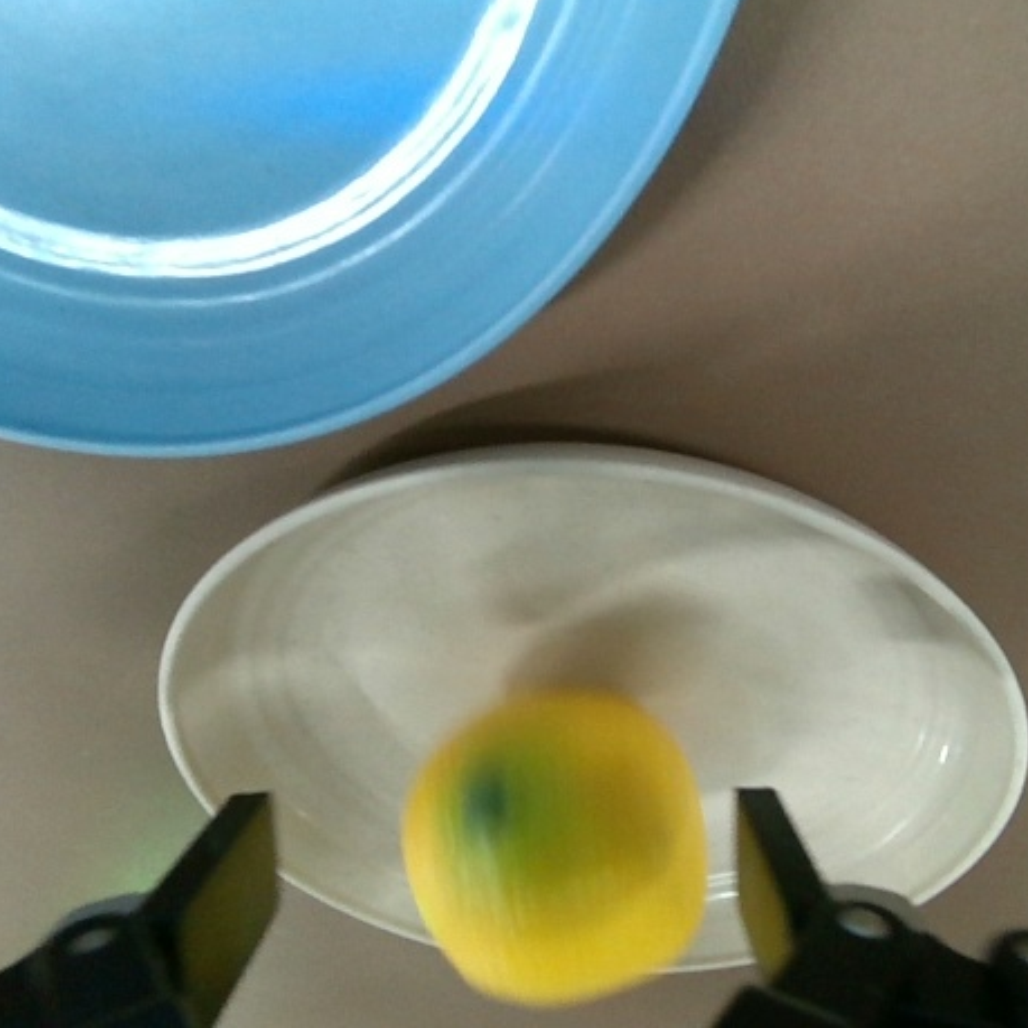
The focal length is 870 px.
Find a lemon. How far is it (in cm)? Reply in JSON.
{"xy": [556, 847], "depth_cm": 16.2}
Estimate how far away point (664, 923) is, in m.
0.169
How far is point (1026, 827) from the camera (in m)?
0.240
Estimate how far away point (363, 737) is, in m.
0.220
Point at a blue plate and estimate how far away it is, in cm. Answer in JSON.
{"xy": [272, 178], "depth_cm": 12.8}
